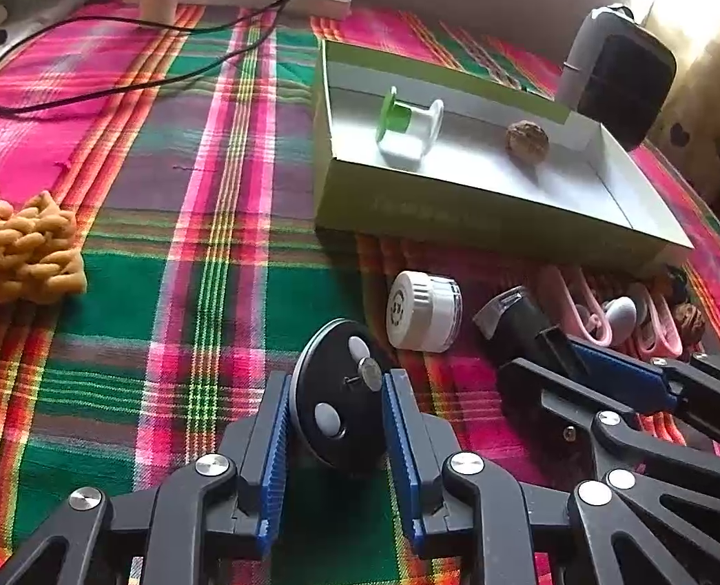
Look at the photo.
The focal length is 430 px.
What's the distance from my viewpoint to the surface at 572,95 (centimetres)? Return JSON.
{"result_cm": 33.1}

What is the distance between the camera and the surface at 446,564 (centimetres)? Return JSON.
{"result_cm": 10.7}

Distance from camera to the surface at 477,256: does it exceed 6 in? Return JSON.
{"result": true}

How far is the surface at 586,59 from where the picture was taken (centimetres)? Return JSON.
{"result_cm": 30.4}

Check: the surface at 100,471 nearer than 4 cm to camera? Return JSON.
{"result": false}

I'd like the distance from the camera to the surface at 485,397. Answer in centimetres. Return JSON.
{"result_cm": 14.8}

